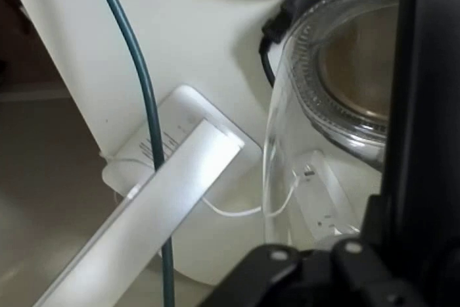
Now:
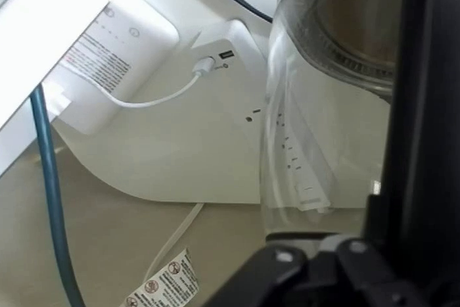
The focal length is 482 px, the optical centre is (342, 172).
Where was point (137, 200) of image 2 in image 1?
[201, 285]
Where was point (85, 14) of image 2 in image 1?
[226, 159]
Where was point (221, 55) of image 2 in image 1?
[302, 174]
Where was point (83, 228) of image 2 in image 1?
out of view
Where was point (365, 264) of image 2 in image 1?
on the gripper
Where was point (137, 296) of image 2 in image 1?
out of view
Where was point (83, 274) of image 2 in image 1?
out of view
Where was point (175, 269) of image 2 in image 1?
out of view
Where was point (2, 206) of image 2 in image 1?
hidden
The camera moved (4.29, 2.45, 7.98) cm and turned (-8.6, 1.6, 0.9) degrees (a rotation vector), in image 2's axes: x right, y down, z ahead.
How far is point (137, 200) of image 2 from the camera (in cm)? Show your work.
Same point in image 1: (201, 285)
Lens distortion: small
With the camera's turn undone = (201, 285) rotated by (8.6, -1.6, -0.9) degrees = (191, 214)
Parallax in x = 191 − 137 = 54 px
Pixels from centre = 191 − 342 = -151 px
Depth = (focal length × move right − pixels from centre × move ahead) ÷ parallax = (482 × 4.29 − (-151) × 7.98) ÷ 54 = (2067.78 − (-1204.98)) ÷ 54 = 3272.76 ÷ 54 = 60.6 cm
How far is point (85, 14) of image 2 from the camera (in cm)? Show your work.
Same point in image 1: (226, 159)
Lens distortion: small
With the camera's turn undone = (226, 159) rotated by (8.6, -1.6, -0.9) degrees = (209, 87)
Parallax in x = 209 − 85 = 124 px
Pixels from centre = 209 − 342 = -133 px
Depth = (focal length × move right − pixels from centre × move ahead) ÷ parallax = (482 × 4.29 − (-133) × 7.98) ÷ 124 = (2067.78 − (-1061.34)) ÷ 124 = 3129.12 ÷ 124 = 25.2 cm
